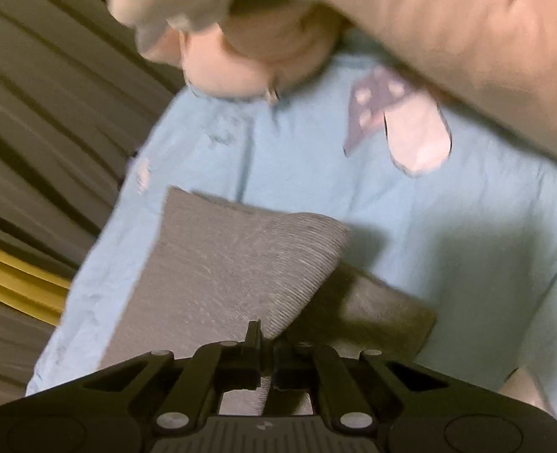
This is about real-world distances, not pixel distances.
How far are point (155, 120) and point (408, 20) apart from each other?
1.158 metres

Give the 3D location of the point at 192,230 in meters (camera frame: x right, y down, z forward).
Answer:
(-0.077, 0.002, 0.270)

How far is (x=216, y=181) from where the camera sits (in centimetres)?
32.4

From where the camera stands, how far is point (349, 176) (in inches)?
9.33

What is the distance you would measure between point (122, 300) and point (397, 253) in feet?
1.065

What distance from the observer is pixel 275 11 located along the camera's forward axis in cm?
22.7

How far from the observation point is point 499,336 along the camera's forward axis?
0.125 metres

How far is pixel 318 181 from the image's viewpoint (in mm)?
254

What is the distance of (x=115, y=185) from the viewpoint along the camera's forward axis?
1072 mm

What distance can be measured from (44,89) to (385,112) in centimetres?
112.7

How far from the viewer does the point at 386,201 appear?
201 millimetres

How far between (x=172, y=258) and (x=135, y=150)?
990mm

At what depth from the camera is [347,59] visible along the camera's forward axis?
0.289 m

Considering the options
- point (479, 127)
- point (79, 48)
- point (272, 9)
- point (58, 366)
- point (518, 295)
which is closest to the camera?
point (518, 295)

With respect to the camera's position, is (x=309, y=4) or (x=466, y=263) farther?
(x=309, y=4)

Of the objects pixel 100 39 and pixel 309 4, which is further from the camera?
pixel 100 39

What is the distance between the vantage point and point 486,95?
0.131 m

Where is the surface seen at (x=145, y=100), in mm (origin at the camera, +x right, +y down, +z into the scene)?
(-505, -497, 1049)

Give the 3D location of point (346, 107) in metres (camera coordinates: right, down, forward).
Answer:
(0.063, -0.113, 0.272)

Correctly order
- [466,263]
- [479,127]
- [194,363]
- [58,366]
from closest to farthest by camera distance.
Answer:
[194,363] < [466,263] < [479,127] < [58,366]

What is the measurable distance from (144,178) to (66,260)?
836mm

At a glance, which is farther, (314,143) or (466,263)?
(314,143)

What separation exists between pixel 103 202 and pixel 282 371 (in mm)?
1187
